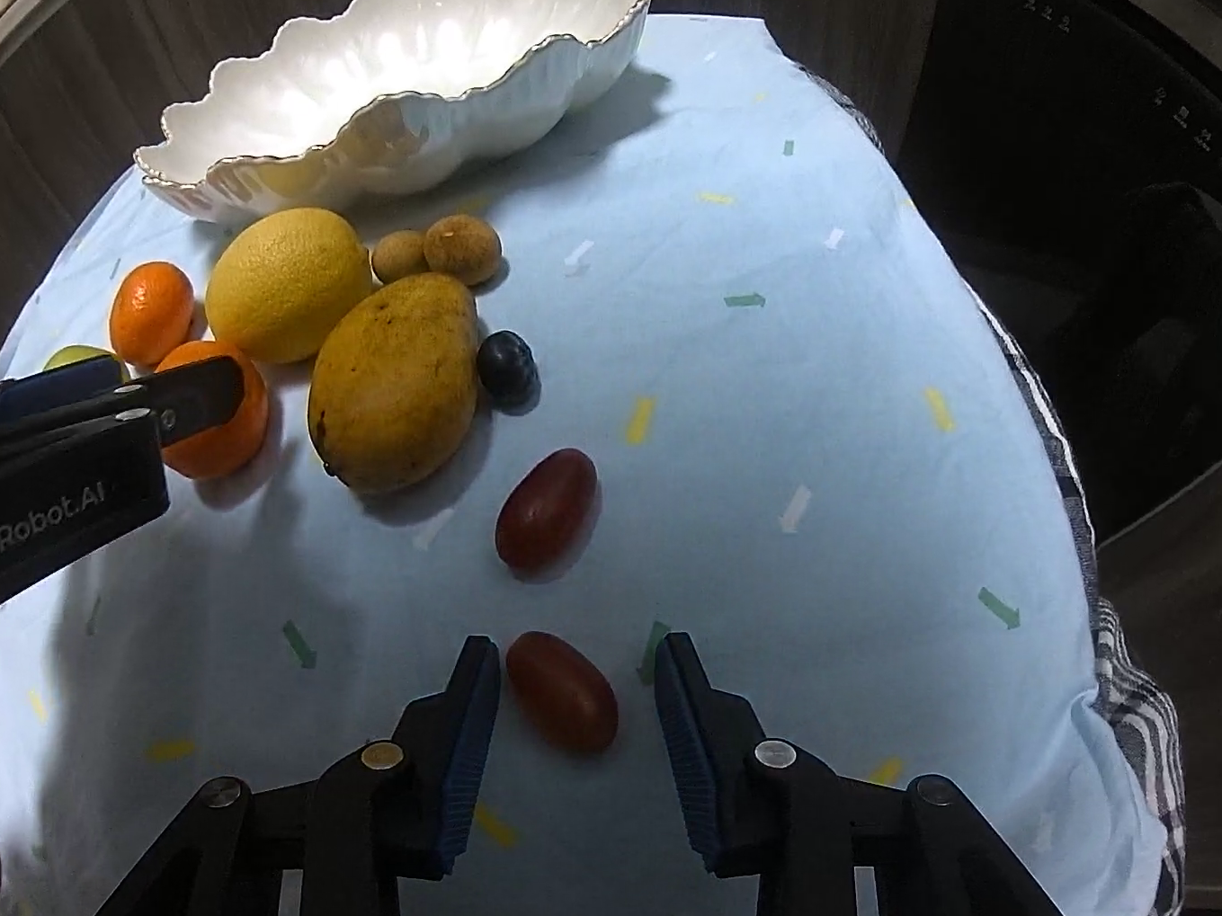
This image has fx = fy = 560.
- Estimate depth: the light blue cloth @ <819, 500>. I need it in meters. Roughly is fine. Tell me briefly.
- The light blue cloth @ <819, 500> sits 0.14m from the camera.
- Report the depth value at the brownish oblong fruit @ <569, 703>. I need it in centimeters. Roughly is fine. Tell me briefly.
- The brownish oblong fruit @ <569, 703> is at a depth of 11cm.
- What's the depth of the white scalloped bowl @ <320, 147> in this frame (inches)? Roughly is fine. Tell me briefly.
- In this image, the depth of the white scalloped bowl @ <320, 147> is roughly 6in.
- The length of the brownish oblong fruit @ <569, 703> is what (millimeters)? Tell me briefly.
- Based on the photo, the length of the brownish oblong fruit @ <569, 703> is estimated at 31mm.
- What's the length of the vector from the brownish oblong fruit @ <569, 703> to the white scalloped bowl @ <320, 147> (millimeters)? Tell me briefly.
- The distance of the brownish oblong fruit @ <569, 703> from the white scalloped bowl @ <320, 147> is about 189mm.
